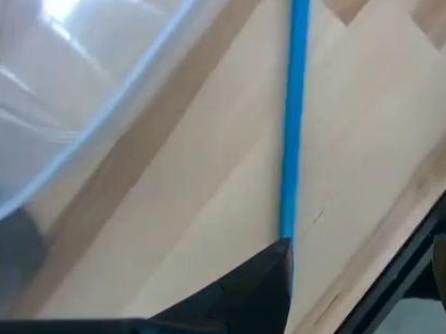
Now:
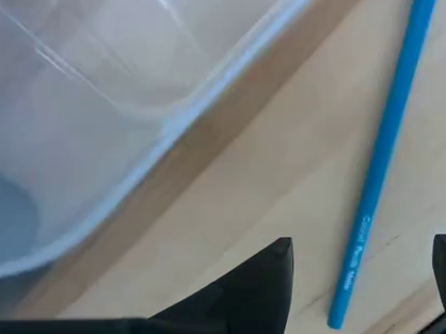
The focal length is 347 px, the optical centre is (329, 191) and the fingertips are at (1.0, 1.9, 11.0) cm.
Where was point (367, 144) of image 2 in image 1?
[277, 135]
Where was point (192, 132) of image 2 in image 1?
[119, 146]
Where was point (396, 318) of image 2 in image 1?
[339, 288]
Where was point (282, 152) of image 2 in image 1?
[205, 153]
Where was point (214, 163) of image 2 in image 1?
[146, 171]
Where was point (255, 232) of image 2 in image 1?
[195, 228]
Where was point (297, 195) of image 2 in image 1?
[226, 189]
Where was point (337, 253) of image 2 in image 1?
[272, 235]
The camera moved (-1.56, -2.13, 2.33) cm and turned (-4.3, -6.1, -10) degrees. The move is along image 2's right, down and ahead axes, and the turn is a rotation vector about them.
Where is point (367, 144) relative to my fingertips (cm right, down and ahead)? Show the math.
Match in image 1: (277, 135)
Lens distortion: small
Without the rotation = (277, 135) rotated by (4.3, 6.1, 10) degrees = (326, 104)
Disparity in x = 326 - 367 = -41 px
Pixels from centre = 326 - 329 = -3 px
Depth = (focal length × move right - pixels from centre × move ahead) / disparity = (347 × (-1.56) - (-3) × 2.33) / (-41) = (-541.32 - (-6.99)) / (-41) = -534.33 / (-41) = 13.0 cm
Right of the camera = (x - centre x) × depth / focal length = (367 - 329) × 13.0 / 347 = 1.4 cm
Down from the camera = (y - centre y) × depth / focal length = (144 - 191) × 13.0 / 347 = -1.8 cm
Offset = (right, down, depth) - fingertips = (1.4, -1.8, 13.0) - (1.0, 1.9, 11.0) = (0.4, -3.7, 2.0) cm
Would closing now pinch that exact spot? no
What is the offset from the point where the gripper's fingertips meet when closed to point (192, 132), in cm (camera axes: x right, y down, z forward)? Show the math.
Match in image 1: (119, 146)
Lens distortion: small
Without the rotation = (119, 146) rotated by (4.3, 6.1, 10) degrees = (176, 91)
Disparity in y = 91 - 132 = -41 px
Pixels from centre = 91 - 191 = -100 px
Depth = (focal length × move down - pixels from centre × move ahead) / disparity = (347 × (-2.13) - (-100) × 2.33) / (-41) = (-739.11 - (-233)) / (-41) = -506.11 / (-41) = 12.3 cm
Right of the camera = (x - centre x) × depth / focal length = (192 - 329) × 12.3 / 347 = -4.9 cm
Down from the camera = (y - centre y) × depth / focal length = (132 - 191) × 12.3 / 347 = -2.1 cm
Offset = (right, down, depth) - fingertips = (-4.9, -2.1, 12.3) - (1.0, 1.9, 11.0) = (-5.9, -4.0, 1.3) cm
Would closing now pinch that exact spot? no
